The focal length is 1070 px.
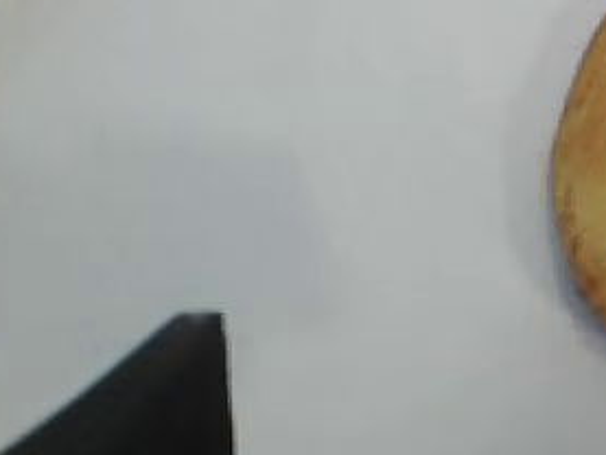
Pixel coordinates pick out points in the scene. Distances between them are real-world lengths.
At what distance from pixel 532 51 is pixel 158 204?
0.296 feet

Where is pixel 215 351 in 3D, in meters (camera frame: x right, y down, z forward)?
(-0.009, 0.013, 0.117)

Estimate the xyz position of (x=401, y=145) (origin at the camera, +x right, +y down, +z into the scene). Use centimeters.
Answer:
(2.1, -1.8, 23.0)

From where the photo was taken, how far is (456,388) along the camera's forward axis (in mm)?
233

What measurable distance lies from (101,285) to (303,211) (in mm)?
50

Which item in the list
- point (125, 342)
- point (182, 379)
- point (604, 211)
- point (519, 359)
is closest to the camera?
point (182, 379)

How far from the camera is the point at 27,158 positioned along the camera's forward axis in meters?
0.254

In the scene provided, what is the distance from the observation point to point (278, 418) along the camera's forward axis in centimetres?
24.4

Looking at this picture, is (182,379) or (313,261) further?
(313,261)

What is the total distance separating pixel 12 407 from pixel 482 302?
112 mm

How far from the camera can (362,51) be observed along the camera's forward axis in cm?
23.0

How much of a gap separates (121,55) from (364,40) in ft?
0.182

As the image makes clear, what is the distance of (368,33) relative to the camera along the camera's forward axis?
0.230 metres

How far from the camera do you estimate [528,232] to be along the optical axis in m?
0.225

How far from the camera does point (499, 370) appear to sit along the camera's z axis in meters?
0.230

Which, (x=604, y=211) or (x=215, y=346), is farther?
(x=604, y=211)

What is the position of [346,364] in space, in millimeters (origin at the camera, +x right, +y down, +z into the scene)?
(10, 30, 239)

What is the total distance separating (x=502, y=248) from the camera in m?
0.227

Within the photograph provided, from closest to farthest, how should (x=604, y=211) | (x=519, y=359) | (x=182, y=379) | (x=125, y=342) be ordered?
1. (x=182, y=379)
2. (x=604, y=211)
3. (x=519, y=359)
4. (x=125, y=342)

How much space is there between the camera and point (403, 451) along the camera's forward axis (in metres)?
0.238

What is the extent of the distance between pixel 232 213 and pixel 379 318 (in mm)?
40

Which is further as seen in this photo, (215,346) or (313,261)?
(313,261)

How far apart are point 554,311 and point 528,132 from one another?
0.039 metres
